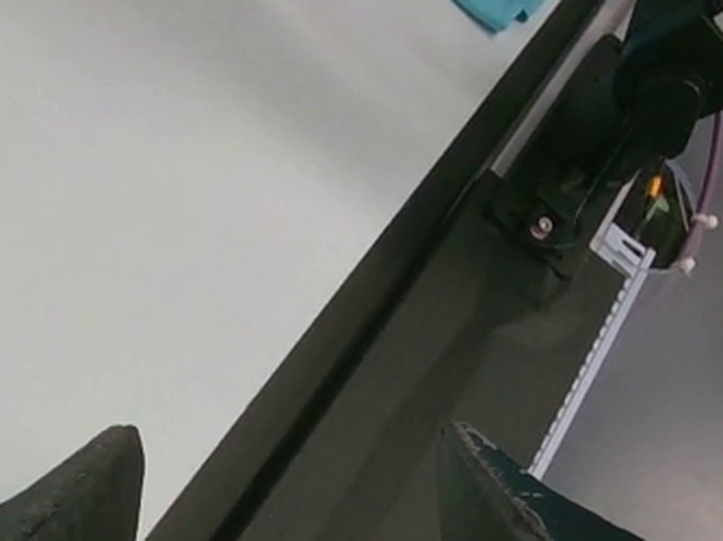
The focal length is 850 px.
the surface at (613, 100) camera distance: 52 cm.
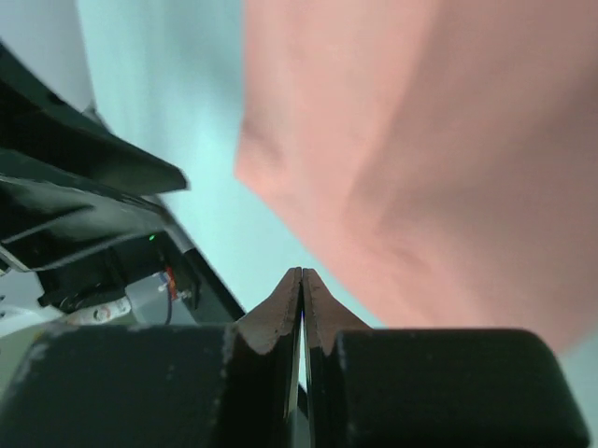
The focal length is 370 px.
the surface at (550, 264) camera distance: 15 cm.
